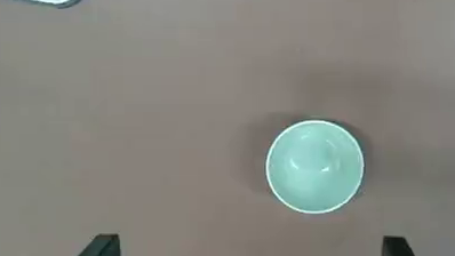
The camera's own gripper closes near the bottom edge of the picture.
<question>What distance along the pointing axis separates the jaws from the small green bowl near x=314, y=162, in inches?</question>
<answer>It's 17 inches.</answer>
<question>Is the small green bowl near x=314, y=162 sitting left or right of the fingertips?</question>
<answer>Right, judging by the image.</answer>
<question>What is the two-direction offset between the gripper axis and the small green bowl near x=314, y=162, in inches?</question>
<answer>It's 2 inches right and 3 inches down.</answer>
